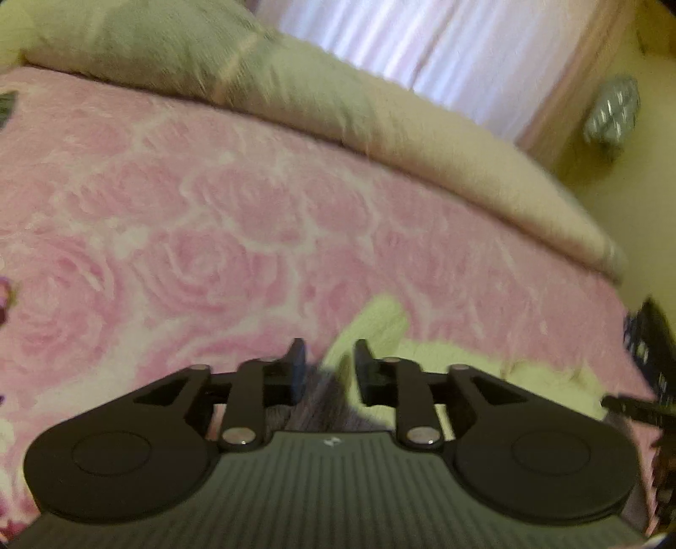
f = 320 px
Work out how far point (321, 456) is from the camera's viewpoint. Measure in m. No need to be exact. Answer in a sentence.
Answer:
Looking through the camera, point (321, 456) is about 0.06 metres away.
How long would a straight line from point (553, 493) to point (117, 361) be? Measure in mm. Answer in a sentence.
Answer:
Measured point to point, point (553, 493) and point (117, 361) are 202 millimetres apart.
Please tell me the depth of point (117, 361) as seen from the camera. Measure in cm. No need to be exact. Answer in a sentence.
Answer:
Point (117, 361) has a depth from the camera of 15 centimetres.
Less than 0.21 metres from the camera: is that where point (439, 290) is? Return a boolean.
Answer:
false
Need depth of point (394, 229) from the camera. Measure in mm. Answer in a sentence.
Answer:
The z-distance from the camera to point (394, 229) is 396 millimetres.
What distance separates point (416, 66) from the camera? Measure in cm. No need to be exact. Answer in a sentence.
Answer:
Point (416, 66) lies at roughly 138 centimetres from the camera.
